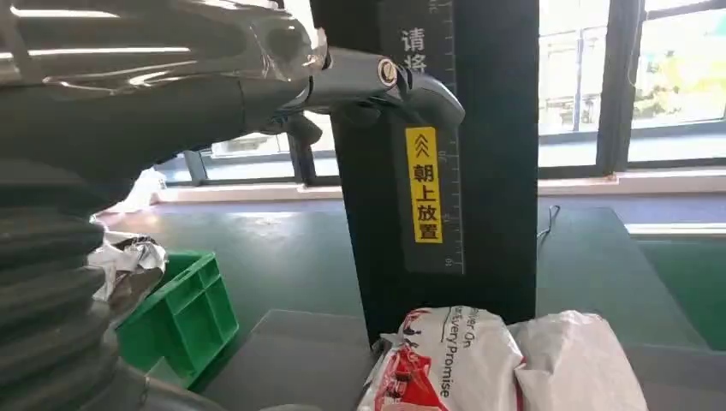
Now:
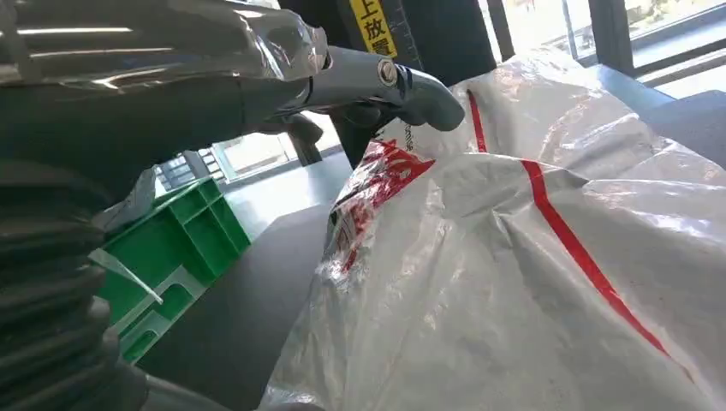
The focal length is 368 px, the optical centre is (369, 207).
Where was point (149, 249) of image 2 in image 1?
[134, 344]
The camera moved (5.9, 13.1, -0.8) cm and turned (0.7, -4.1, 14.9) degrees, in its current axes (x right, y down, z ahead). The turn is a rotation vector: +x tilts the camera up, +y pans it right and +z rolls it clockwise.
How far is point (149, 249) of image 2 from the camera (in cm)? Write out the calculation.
Same point in image 1: (134, 344)
Lens distortion: small
Corrected for the turn = (134, 344) rotated by (-0.7, 4.1, -14.9) degrees = (210, 395)
Shift in y = 395 - 249 = 146 px
Pixels from centre = 395 - 207 = 188 px
Depth = (focal length * move down - pixels from centre * move ahead) / shift = (368 * 13.1 - 188 * (-0.8)) / 146 = (4820.8 - (-150.4)) / 146 = 4971.2 / 146 = 34.0 cm
